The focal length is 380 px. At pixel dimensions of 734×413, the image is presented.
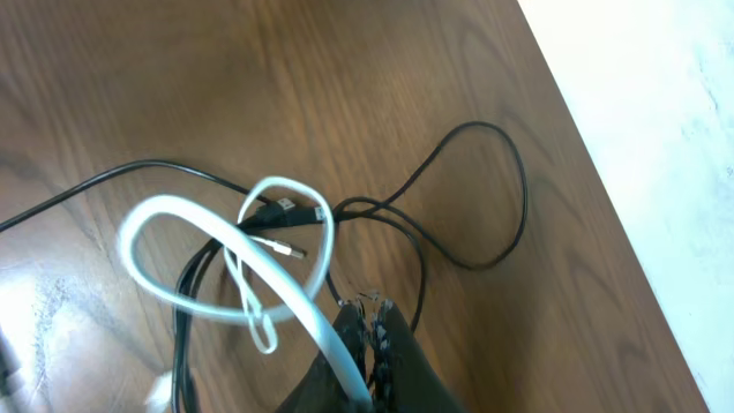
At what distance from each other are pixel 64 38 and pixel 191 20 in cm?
9.7

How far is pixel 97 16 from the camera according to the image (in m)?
0.300

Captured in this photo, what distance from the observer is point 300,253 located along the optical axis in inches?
13.22

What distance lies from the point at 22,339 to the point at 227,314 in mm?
135

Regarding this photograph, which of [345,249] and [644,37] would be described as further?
[644,37]

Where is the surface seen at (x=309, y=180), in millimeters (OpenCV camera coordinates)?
(-53, -24, 349)

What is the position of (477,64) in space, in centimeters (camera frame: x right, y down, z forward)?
(13.1, -16.9, 44.4)

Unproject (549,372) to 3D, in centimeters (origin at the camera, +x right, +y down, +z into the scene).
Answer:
(20.7, 18.8, 42.4)

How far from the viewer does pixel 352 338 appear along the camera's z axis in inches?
2.98

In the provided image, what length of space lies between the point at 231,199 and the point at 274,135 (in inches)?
2.75

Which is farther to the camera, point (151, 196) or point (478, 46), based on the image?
point (478, 46)

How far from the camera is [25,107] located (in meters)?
0.275

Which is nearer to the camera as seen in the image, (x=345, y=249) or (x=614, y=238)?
(x=345, y=249)

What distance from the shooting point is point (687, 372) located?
0.510 m

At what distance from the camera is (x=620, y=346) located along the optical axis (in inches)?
18.50

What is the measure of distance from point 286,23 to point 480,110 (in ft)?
0.763

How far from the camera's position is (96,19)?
30.0cm

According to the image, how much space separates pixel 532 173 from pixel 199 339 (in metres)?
0.397

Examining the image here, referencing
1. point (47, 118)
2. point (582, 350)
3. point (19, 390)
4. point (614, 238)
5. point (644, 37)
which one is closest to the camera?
point (19, 390)

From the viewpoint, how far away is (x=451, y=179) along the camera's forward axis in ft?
1.338

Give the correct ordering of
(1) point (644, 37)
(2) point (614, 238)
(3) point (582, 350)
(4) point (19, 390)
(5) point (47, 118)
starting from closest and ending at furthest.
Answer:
(4) point (19, 390) → (5) point (47, 118) → (1) point (644, 37) → (3) point (582, 350) → (2) point (614, 238)

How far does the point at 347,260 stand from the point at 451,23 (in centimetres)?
30.2

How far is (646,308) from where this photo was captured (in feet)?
1.630
